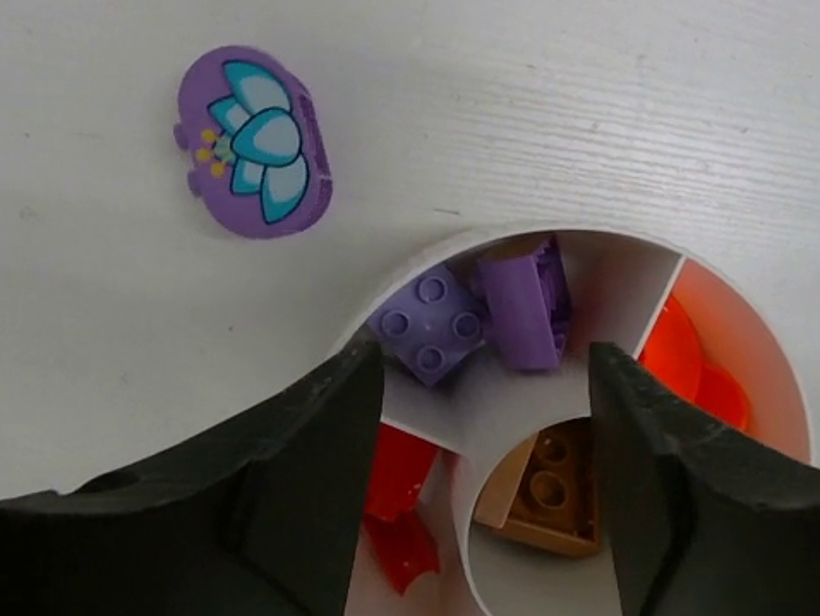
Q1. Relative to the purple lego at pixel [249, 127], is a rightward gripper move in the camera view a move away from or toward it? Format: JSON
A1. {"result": "away from"}

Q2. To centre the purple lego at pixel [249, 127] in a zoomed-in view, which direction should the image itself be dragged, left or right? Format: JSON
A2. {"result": "right"}

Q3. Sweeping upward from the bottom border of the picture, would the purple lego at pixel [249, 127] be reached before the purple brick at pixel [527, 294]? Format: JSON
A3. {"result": "no"}

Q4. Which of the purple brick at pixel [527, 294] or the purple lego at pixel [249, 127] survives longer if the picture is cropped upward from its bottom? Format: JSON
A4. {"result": "the purple lego"}

